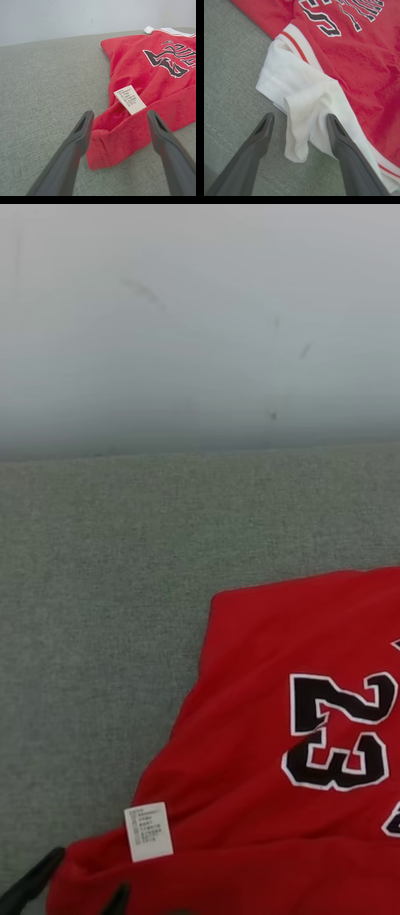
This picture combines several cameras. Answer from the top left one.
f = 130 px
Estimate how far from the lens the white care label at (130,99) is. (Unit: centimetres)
14 cm.
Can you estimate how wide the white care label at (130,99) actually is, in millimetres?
About 31 mm.
